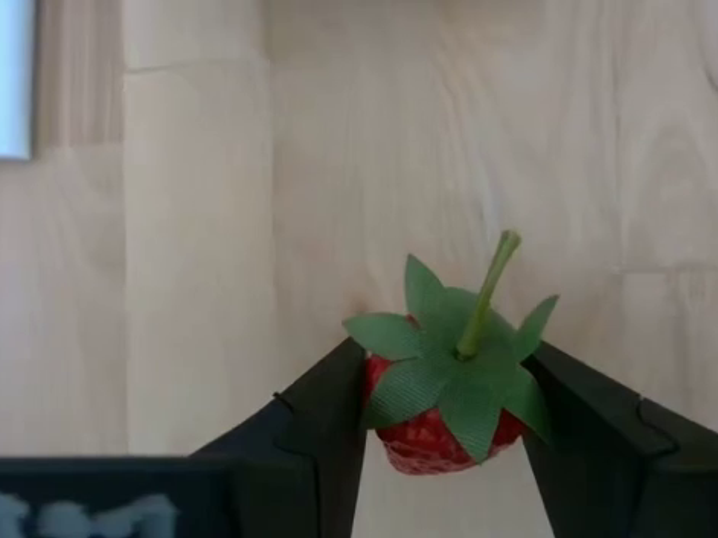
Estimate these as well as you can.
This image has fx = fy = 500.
* **lens-to-red strawberry at column 439, row 409 distance:** 8.8 cm.
* **closer to viewer the spot at column 456, row 395 vs the spot at column 243, row 368:** The spot at column 456, row 395.
* **the spot at column 480, row 383 depth:** 8.9 cm.
